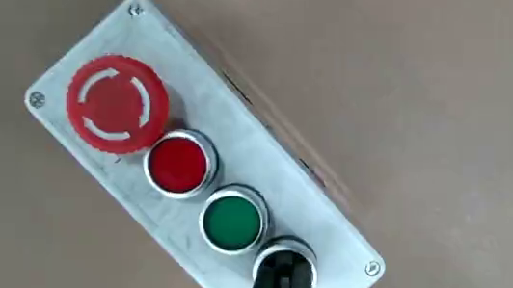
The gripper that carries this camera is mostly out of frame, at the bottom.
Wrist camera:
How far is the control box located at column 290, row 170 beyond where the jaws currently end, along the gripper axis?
Approx. 14 mm
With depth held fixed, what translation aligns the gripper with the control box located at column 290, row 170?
0 mm to the right, 43 mm up
